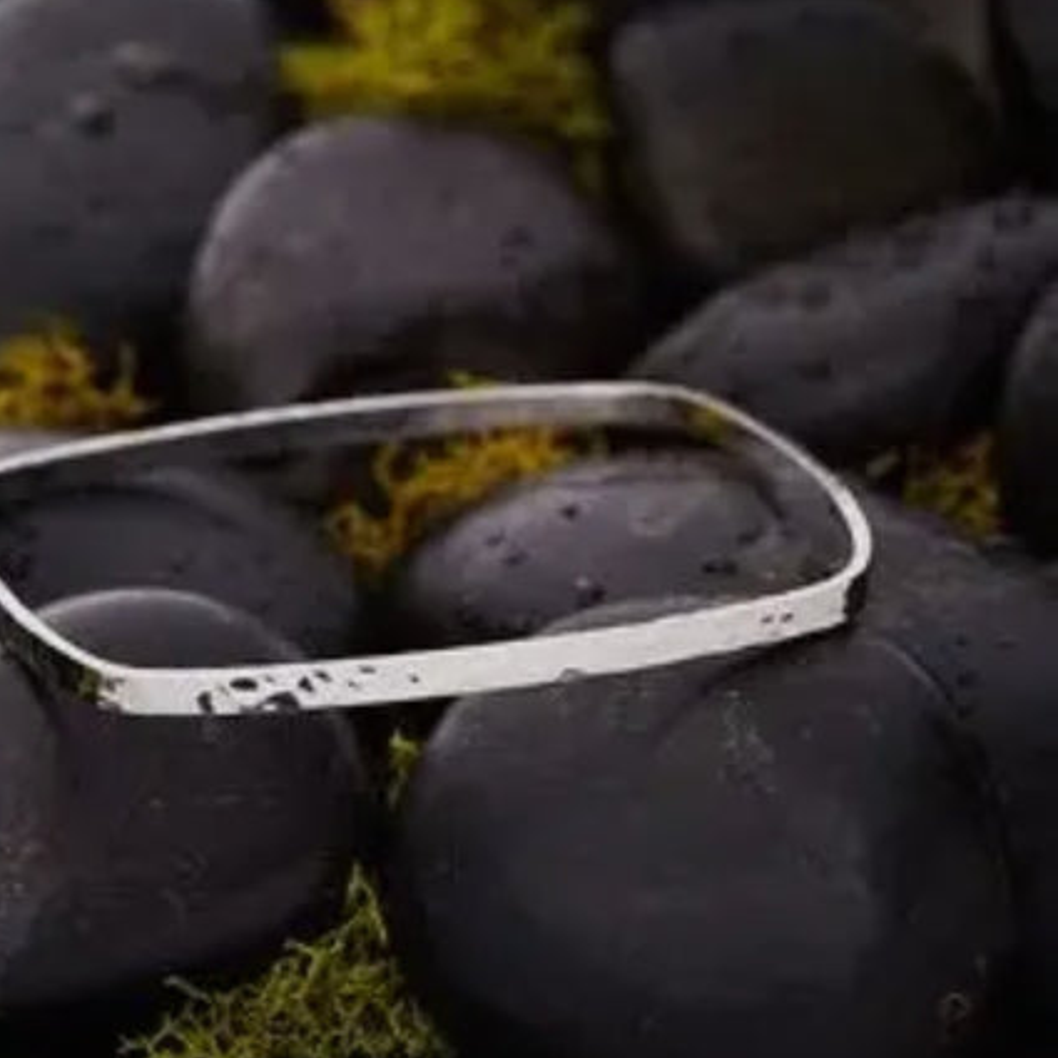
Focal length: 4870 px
**How far apart, point to point, are the silver bangle at (446, 660) and the yellow-green lichen at (461, 56)? Measure in centimetres.**
Around 12 cm

**Estimate the camera's range to the yellow-green lichen at (461, 56). Measure in centimetres.**
Around 45 cm

